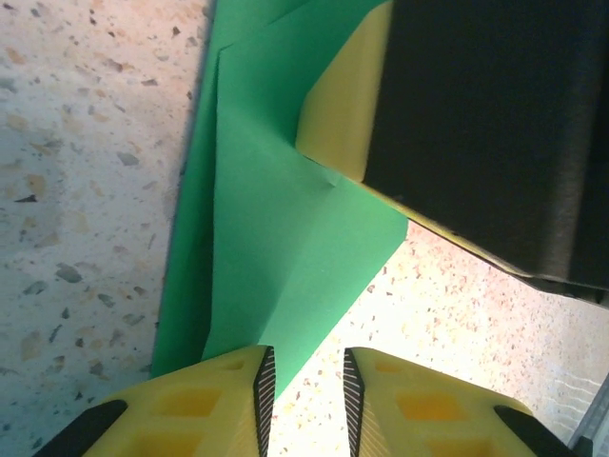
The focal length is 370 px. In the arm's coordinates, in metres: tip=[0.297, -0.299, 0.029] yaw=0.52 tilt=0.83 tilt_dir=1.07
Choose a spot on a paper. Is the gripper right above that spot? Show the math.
Paper: pixel (277, 218)
Going straight down, the gripper lands at: (265, 343)
Offset right in the picture ≈ 0.003 m
Offset up in the picture ≈ 0.035 m
Picture right, in the arm's axes = (cos(yaw), sin(yaw)) = (cos(0.52), sin(0.52)) = (0.868, 0.497)
Picture up, in the arm's axes = (-sin(yaw), cos(yaw)) = (-0.497, 0.868)
Move = offset right × picture right + offset up × picture up = 0.003 × (0.868, 0.497) + 0.035 × (-0.497, 0.868) = (-0.015, 0.032) m
Goal = tip + move = (0.297, -0.299) + (-0.015, 0.032) = (0.282, -0.267) m
Distance to move = √((-0.015)² + 0.032²) = 0.035 m
Lined up (within 0.02 m)? 0.035 ≥ 0.02, so no
